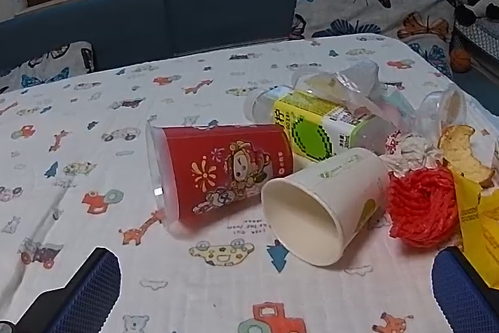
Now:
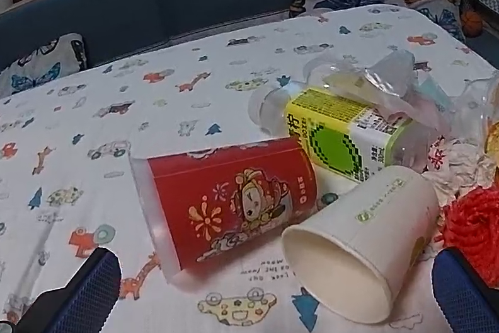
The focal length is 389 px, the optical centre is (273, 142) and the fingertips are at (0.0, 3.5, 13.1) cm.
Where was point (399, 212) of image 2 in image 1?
[354, 177]
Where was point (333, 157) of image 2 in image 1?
[310, 146]
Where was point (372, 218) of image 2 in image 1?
[331, 177]
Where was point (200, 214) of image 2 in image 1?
[200, 169]
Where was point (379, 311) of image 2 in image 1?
[334, 254]
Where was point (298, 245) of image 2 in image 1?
[274, 200]
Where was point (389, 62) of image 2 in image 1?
[356, 67]
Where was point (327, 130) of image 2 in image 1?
[305, 122]
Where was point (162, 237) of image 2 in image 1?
[166, 191]
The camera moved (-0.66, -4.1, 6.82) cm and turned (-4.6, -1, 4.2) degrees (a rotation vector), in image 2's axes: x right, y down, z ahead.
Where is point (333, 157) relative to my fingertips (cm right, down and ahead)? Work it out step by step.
In image 1: (310, 146)
Lens distortion: small
Without the rotation = (310, 146) rotated by (4.6, 1, -4.2) degrees = (316, 112)
Shift in y = 112 - 157 = -45 px
Pixels from centre = 112 - 142 = -30 px
Depth = (focal length * move down - pixels from centre * move ahead) / shift = (389 * (-4.1) - (-30) * 6.82) / (-45) = (-1594.9 - (-204.6)) / (-45) = -1390.3 / (-45) = 30.9 cm
Right of the camera = (x - centre x) * depth / focal length = (333 - 273) * 30.9 / 389 = 4.8 cm
Down from the camera = (y - centre y) * depth / focal length = (157 - 142) * 30.9 / 389 = 1.2 cm
Offset = (right, down, depth) - fingertips = (4.8, 1.2, 30.9) - (0.0, 3.5, 13.1) = (4.8, -2.3, 17.8) cm
Would the fingertips close on that exact spot? no
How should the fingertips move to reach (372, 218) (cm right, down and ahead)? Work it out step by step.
In image 1: (331, 177)
Lens distortion: small
Without the rotation = (331, 177) rotated by (4.6, 1, -4.2) degrees = (339, 141)
Shift in y = 141 - 218 = -77 px
Pixels from centre = 141 - 142 = -1 px
Depth = (focal length * move down - pixels from centre * move ahead) / shift = (389 * (-4.1) - (-1) * 6.82) / (-77) = (-1594.9 - (-6.82)) / (-77) = -1588.08 / (-77) = 20.6 cm
Right of the camera ~ 5.4 cm
Down from the camera ~ 4.2 cm
Offset = (right, down, depth) - fingertips = (5.4, 4.2, 20.6) - (0.0, 3.5, 13.1) = (5.4, 0.7, 7.5) cm
Would the fingertips close on that exact spot? no
